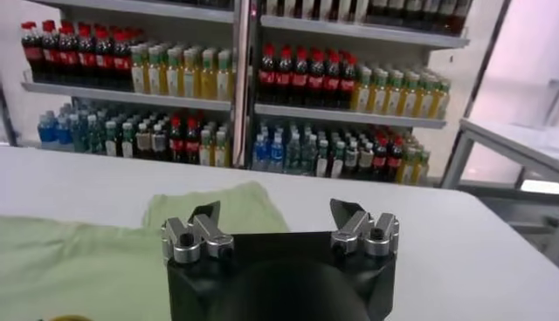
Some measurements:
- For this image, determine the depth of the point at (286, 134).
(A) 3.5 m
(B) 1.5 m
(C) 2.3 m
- (B)
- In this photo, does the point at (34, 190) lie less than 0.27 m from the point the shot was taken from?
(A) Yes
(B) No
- (B)
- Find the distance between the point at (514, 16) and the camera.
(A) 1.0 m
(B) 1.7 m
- (B)
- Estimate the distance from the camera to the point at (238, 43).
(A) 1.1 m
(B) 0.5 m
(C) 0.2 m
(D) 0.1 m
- (A)
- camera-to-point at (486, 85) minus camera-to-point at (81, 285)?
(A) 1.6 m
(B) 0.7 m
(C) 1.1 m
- (A)
